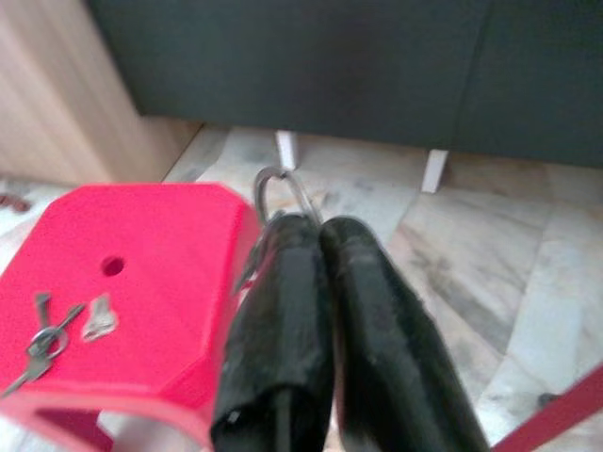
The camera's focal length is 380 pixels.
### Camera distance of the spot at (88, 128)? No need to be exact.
859 mm

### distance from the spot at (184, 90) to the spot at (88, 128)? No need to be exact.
232 mm

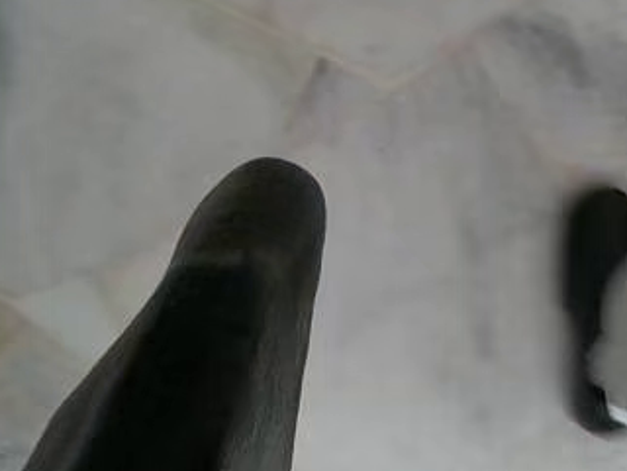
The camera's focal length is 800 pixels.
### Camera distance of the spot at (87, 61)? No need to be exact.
716 mm

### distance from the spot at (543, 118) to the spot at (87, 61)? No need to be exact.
392 mm

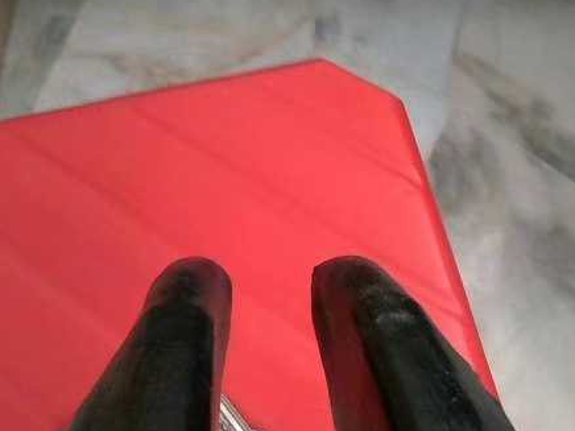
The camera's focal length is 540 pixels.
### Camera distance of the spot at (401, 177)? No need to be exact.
274 mm

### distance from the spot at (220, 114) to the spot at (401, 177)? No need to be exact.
100 mm

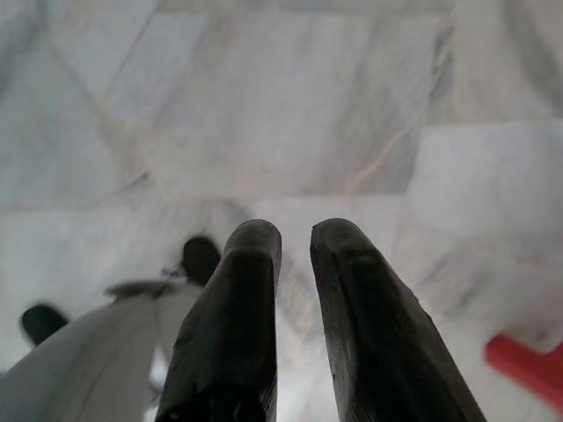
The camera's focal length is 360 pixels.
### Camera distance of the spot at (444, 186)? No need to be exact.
660 mm

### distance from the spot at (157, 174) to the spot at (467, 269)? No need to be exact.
606 mm

